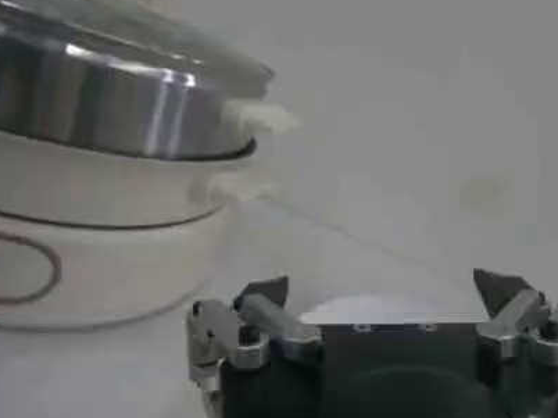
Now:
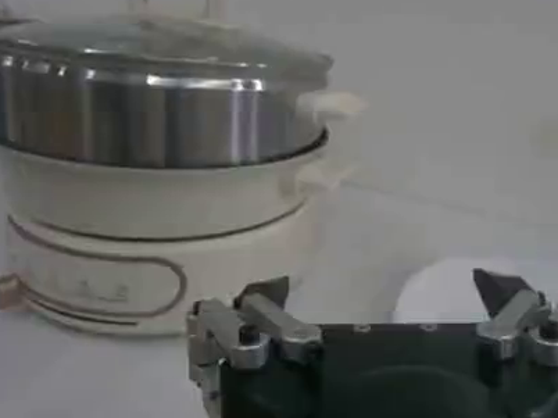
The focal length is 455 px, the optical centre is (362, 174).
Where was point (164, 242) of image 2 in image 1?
[44, 224]
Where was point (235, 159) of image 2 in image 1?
[150, 150]
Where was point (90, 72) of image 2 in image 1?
[2, 27]
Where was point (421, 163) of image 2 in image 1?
[348, 198]
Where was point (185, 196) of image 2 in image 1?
[81, 179]
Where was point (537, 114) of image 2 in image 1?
[467, 173]
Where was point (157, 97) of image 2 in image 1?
[76, 69]
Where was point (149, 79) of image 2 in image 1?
[68, 48]
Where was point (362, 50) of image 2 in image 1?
[313, 77]
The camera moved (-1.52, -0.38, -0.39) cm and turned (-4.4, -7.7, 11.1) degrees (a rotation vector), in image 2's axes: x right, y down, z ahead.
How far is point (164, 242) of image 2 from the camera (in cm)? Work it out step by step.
Same point in image 1: (44, 224)
Lens distortion: small
Corrected for the turn = (44, 224) rotated by (4.4, 7.7, -11.1) degrees = (140, 236)
Parallax in x = 140 - 164 = -24 px
Pixels from centre = 140 - 362 = -222 px
Depth = (focal length · move right - pixels from centre · move ahead) / parallax = (455 · (-1.52) - (-222) · (-0.39)) / (-24) = (-691.6 - 86.58) / (-24) = -778.18 / (-24) = 32.4 cm
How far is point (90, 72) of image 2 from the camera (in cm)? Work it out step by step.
Same point in image 1: (2, 27)
Lens distortion: too large to triangulate
Depth ≈ 28.1 cm
